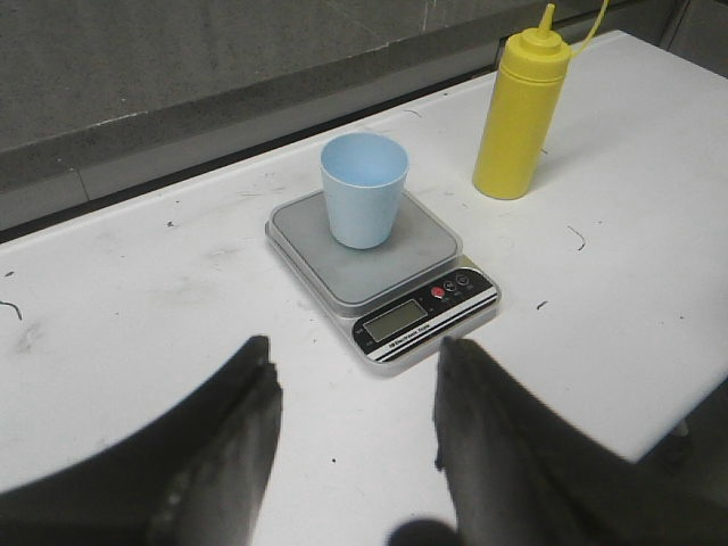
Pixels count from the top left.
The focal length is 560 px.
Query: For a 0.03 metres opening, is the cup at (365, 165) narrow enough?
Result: no
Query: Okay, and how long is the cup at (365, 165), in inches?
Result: about 4.0 inches
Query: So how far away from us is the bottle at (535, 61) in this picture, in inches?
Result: about 20.0 inches
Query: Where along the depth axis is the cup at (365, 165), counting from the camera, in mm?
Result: about 499 millimetres
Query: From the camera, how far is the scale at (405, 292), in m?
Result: about 0.488 metres
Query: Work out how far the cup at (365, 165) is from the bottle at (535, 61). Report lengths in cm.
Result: about 18.0 centimetres
